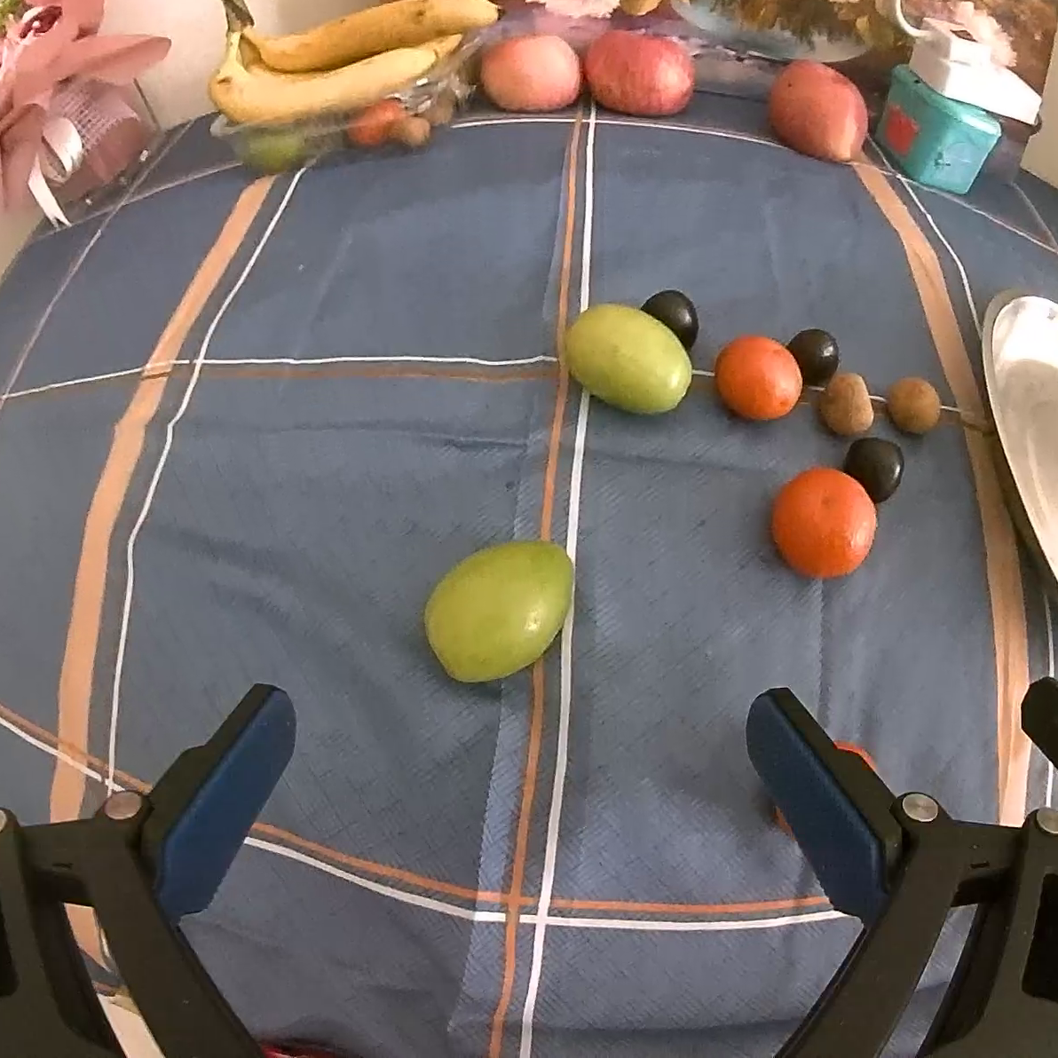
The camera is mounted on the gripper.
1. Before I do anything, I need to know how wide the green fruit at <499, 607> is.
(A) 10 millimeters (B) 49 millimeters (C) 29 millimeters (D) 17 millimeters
B
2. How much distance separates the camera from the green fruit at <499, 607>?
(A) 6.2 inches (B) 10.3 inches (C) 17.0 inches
A
